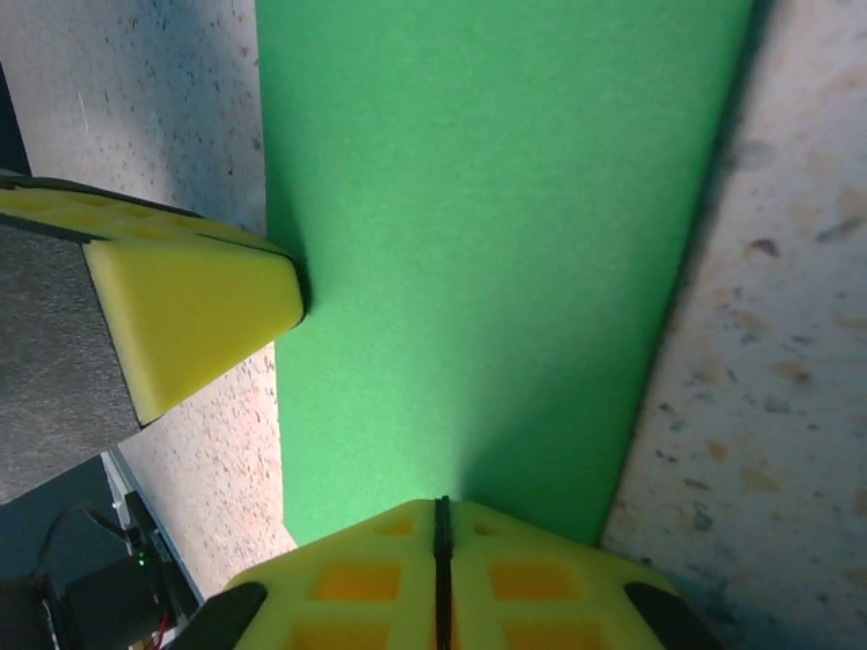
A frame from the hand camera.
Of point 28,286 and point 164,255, point 28,286 is higher.
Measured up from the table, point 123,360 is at 0.04 m.
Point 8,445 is 0.06 m above the table.
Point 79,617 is 0.07 m above the table.
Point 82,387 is 0.05 m above the table.
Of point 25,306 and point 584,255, point 25,306 is higher.
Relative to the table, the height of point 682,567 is 0.00 m.
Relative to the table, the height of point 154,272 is 0.03 m.
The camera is 0.05 m above the table.
